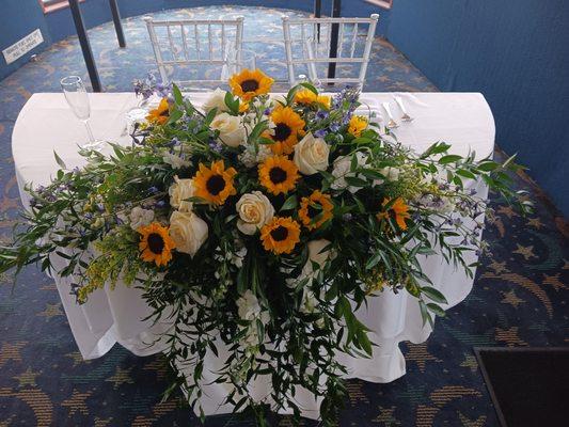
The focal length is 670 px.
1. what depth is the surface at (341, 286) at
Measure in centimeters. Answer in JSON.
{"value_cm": 120.1}
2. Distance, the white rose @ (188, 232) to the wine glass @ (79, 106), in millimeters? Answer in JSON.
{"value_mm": 712}
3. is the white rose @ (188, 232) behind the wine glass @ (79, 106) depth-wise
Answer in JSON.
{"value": false}
